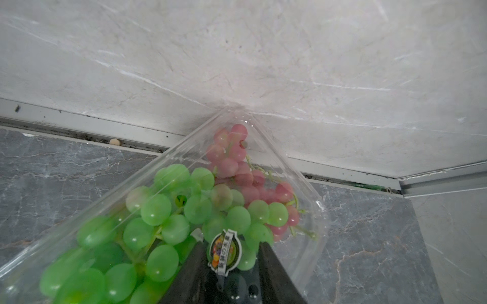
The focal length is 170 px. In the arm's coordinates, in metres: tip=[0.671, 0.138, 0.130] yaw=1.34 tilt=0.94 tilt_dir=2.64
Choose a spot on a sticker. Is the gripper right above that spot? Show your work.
Sticker: at (225, 248)
Going straight down, the gripper lands at: (235, 249)
Offset right in the image ≈ -0.009 m
Offset up in the image ≈ 0.001 m
Image right, in the arm's axes = (cos(yaw), sin(yaw)) = (cos(1.34), sin(1.34)) = (0.229, 0.973)
Image up, in the arm's axes = (-sin(yaw), cos(yaw)) = (-0.973, 0.229)
Move = offset right × image right + offset up × image up = -0.009 × (0.229, 0.973) + 0.001 × (-0.973, 0.229) = (-0.003, -0.009) m
Goal = tip + move = (0.671, 0.138) + (-0.003, -0.009) = (0.668, 0.129) m
Distance to move = √((-0.003)² + (-0.009)²) = 0.009 m
Lined up (within 0.02 m)? 0.009 < 0.02, so yes
